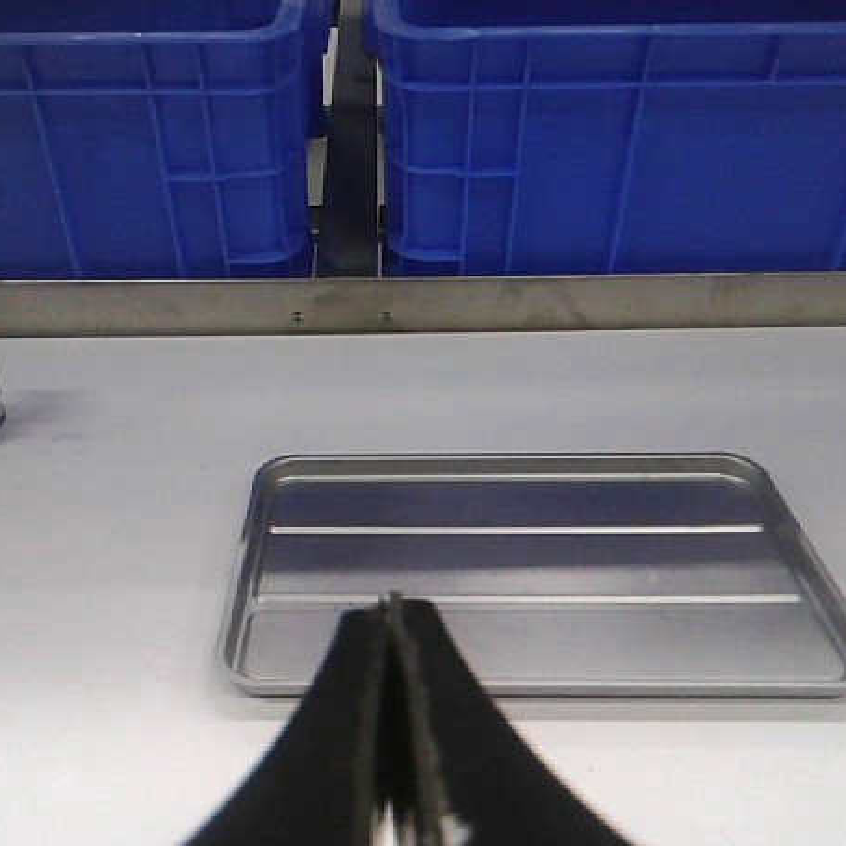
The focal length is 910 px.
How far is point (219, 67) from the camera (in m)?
0.47
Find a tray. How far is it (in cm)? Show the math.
Location: (583, 574)
Opposite edges: (236, 576), (828, 576)
Apparent span = 828 - 236 = 592 px
True span ≈ 23.3 cm
Distance = focal length × true span / apparent span = 910 × 23.3 / 592 = 35.8 cm
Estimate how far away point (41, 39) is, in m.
0.46
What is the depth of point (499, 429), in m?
0.46
